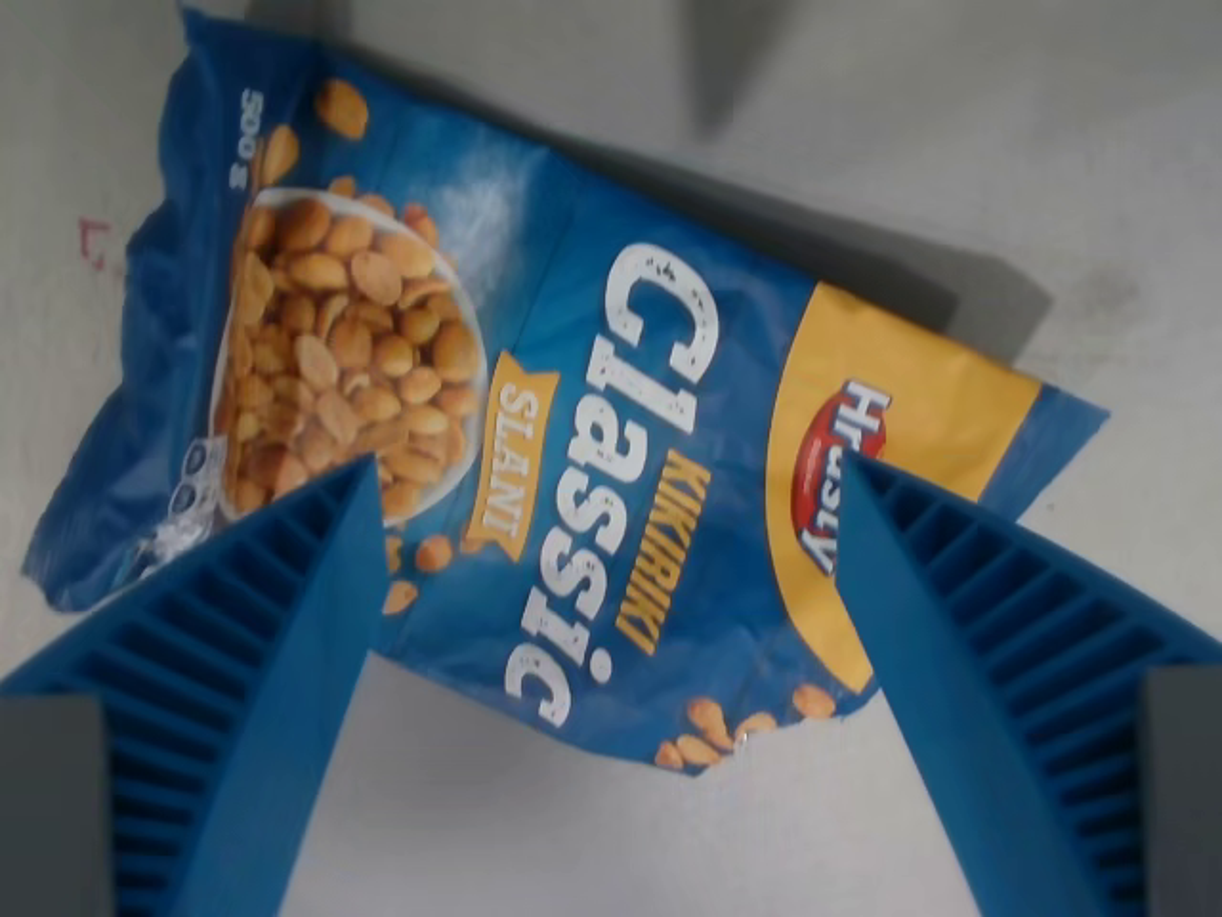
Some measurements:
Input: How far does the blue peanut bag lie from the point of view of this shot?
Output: about 11.1 inches
